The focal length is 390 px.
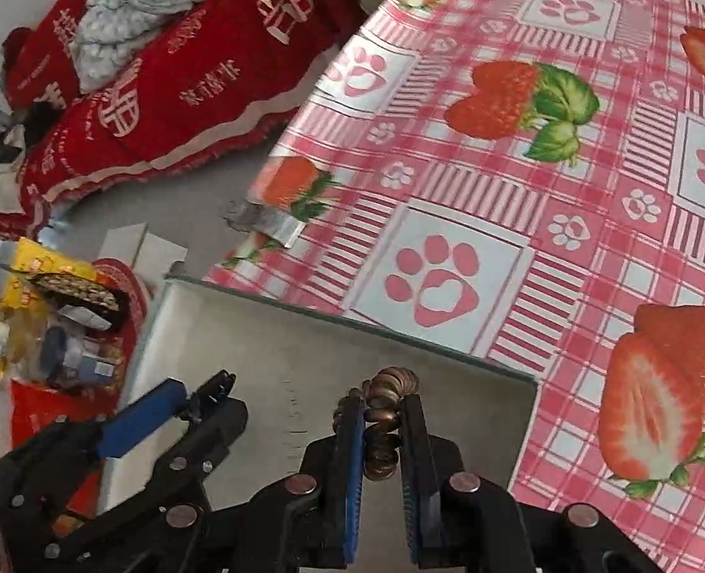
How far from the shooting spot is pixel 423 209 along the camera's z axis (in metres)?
0.196

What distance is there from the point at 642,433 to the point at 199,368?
0.776 ft

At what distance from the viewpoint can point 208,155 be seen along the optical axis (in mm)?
1151

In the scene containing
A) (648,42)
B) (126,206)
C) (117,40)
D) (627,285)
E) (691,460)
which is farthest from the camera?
(126,206)

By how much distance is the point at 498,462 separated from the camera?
0.126 metres

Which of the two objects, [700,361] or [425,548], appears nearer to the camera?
[425,548]

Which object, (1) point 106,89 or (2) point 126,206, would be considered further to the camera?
(2) point 126,206

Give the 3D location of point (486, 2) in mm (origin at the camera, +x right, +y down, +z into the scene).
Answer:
(104, -236, 242)

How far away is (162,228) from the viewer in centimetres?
127.8

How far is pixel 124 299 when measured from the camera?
640mm

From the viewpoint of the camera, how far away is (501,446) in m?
0.128

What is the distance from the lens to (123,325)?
635 mm

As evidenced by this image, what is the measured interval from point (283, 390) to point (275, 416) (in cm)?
1.4

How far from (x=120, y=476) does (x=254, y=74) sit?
917 millimetres

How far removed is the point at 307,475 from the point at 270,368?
4.79 inches

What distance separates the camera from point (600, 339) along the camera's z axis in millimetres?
136

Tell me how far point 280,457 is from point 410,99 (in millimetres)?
226

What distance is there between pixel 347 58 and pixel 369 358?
217mm

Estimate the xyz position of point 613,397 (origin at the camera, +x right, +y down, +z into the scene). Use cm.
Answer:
(10.4, 4.3, 12.6)

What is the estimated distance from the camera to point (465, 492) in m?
0.069

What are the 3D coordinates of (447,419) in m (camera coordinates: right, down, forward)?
(0.037, 0.052, 0.144)

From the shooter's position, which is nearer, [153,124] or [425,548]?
[425,548]

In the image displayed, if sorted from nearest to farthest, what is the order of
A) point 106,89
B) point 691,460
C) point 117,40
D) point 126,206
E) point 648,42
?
point 691,460 < point 648,42 < point 117,40 < point 106,89 < point 126,206
